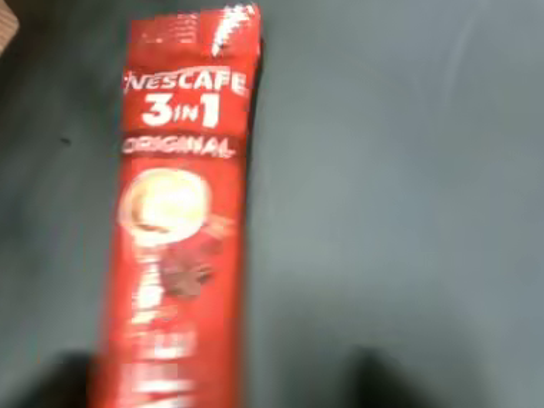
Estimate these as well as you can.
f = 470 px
Input: Please determine how far apart the spot at pixel [50, 133] and the grey basket floor at [480, 209] are.
(1) 6 centimeters (2) 11 centimeters
Output: (2) 11 centimeters
Input: Looking at this photo, what's the depth of the spot at pixel [50, 133]?
(1) 11 centimeters (2) 5 centimeters
Output: (1) 11 centimeters
Input: quick q: the grey basket floor at [480, 209] under 9 centimeters from the cam?
(1) Yes (2) No
Output: (2) No
Input: Camera distance of the spot at pixel [331, 334]?
(1) 18 centimeters (2) 6 centimeters (3) 11 centimeters
Output: (3) 11 centimeters
Input: Need depth of the spot at pixel [328, 98] from the camera.
(1) 6 centimeters (2) 24 centimeters (3) 12 centimeters (4) 3 centimeters
Output: (3) 12 centimeters
Input: Depth to the spot at pixel [182, 56], please.
(1) 3 centimeters (2) 6 centimeters (3) 11 centimeters
Output: (3) 11 centimeters
Input: From this vantage point, how far off is the spot at pixel [314, 60]?
(1) 13 centimeters (2) 26 centimeters (3) 6 centimeters
Output: (1) 13 centimeters
